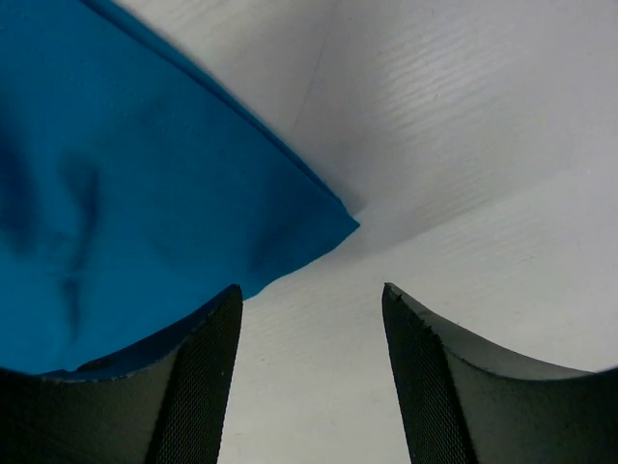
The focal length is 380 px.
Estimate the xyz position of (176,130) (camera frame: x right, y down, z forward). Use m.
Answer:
(-0.047, -0.036, 0.125)

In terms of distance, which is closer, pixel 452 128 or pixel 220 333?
pixel 220 333

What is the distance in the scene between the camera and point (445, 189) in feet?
0.476

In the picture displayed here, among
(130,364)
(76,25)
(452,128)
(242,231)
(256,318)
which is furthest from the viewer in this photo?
(256,318)

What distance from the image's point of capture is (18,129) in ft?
0.391

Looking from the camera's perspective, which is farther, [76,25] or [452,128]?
[452,128]

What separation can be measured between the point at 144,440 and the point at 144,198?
0.317 ft

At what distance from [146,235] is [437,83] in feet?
0.393

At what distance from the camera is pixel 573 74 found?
0.121 metres

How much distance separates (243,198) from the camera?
142 millimetres

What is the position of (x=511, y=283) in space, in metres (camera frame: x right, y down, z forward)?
(0.091, 0.021, 0.177)

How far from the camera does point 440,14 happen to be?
0.110m

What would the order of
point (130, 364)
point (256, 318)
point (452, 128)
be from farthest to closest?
1. point (256, 318)
2. point (452, 128)
3. point (130, 364)

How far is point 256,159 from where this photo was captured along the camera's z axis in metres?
0.132

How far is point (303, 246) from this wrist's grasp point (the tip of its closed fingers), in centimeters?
1.7

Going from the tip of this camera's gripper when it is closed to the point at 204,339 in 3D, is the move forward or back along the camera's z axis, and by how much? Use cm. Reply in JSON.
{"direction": "back", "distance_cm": 5.5}

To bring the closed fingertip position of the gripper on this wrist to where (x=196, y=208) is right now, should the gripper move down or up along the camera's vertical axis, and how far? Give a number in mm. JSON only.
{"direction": "up", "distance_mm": 29}

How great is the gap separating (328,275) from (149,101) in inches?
3.85

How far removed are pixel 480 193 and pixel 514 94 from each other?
38 millimetres

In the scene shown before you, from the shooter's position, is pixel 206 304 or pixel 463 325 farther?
pixel 463 325

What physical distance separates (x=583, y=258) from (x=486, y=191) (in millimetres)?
65

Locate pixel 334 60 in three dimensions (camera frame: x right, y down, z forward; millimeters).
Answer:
(5, -55, 116)

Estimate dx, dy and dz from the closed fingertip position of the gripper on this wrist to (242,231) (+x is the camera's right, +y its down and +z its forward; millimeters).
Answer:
(-28, -20, 1)

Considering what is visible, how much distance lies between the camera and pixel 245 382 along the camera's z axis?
218 mm

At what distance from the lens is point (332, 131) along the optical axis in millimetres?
130

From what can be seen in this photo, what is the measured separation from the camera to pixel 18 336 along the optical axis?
0.181 m
